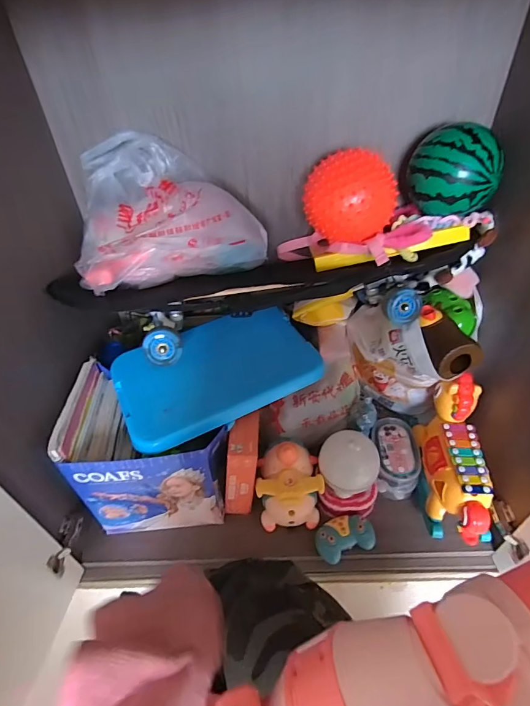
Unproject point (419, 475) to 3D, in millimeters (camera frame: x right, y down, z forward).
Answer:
(327, 258, 815)

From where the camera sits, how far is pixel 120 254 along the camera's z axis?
63.3 cm

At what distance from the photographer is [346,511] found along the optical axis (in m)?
0.781

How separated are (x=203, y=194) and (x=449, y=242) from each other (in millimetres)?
453

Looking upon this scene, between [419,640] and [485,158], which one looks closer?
[419,640]

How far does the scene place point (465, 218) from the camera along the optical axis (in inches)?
27.16

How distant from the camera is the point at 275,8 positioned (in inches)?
24.66

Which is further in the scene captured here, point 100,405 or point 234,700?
point 100,405

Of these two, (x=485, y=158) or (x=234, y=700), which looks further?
(x=485, y=158)

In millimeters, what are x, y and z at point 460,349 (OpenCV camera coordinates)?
(339, -5, 669)

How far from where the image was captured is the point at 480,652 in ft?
0.592

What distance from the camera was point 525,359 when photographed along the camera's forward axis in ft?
2.109

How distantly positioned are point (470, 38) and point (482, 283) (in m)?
0.406

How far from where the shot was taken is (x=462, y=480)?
2.201 feet

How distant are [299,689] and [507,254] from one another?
711mm

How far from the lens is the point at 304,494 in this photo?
0.741m

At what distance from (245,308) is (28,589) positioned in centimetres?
57.8

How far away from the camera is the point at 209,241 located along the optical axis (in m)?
0.689

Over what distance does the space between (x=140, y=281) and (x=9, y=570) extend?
1.644 ft

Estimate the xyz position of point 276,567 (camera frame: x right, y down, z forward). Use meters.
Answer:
(0.015, 0.264, 0.478)

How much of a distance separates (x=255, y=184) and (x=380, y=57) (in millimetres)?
297
